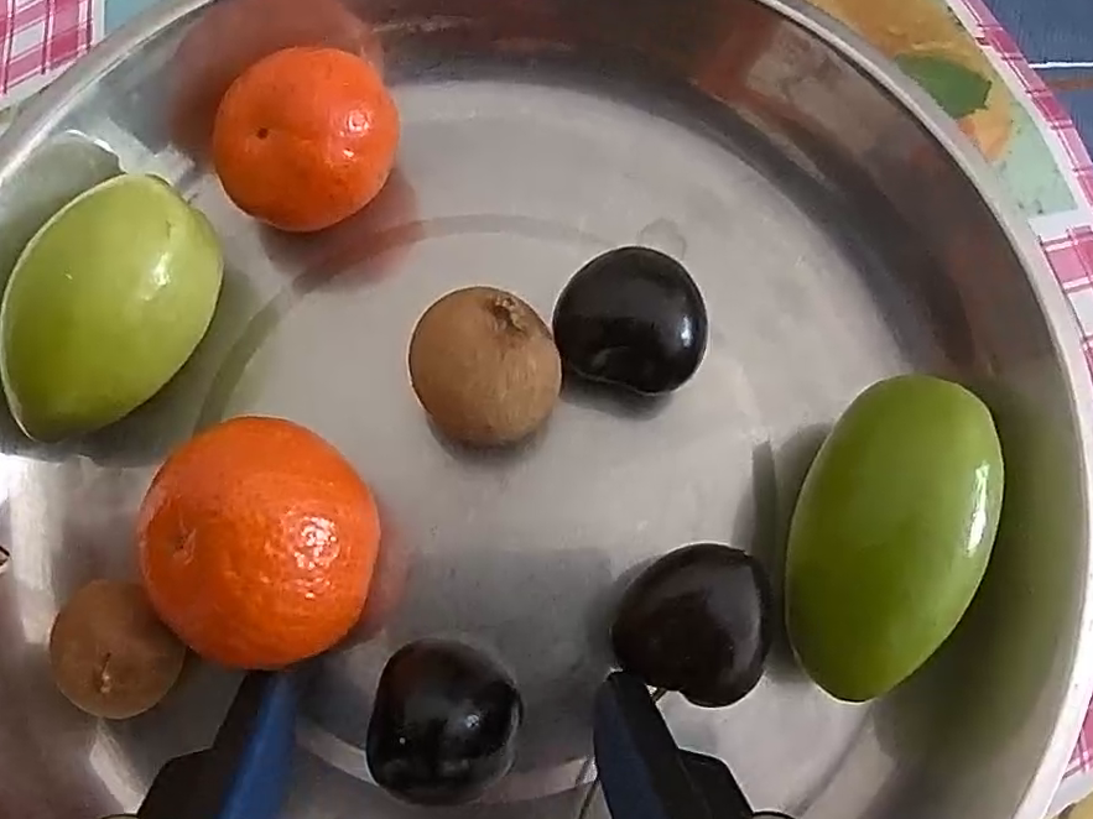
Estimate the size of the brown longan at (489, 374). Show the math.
Actual span ≈ 2.8 cm
Endpoints: (448, 293), (524, 444)
Apparent span = sqrt((524 - 448)^2 + (444 - 293)^2) = 169 px
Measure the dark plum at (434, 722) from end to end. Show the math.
Actual span ≈ 2.3 cm
Endpoints: (373, 708), (517, 742)
Apparent span = sqrt((517 - 373)^2 + (742 - 708)^2) = 148 px
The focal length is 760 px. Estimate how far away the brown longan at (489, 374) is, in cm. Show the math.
Distance from the camera = focal length * actual span / apparent span = 760 * 2.8 / 169 = 12.6 cm
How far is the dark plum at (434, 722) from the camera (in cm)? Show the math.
Distance from the camera = focal length * actual span / apparent span = 760 * 2.3 / 148 = 11.8 cm
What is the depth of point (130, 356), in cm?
12.3
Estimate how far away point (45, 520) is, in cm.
14.2
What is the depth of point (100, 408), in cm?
12.8
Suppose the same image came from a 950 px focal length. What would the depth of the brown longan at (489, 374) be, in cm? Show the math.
Distance from the camera = focal length * actual span / apparent span = 950 * 2.8 / 169 = 15.7 cm
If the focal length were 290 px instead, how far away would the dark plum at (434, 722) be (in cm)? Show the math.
Distance from the camera = focal length * actual span / apparent span = 290 * 2.3 / 148 = 4.5 cm
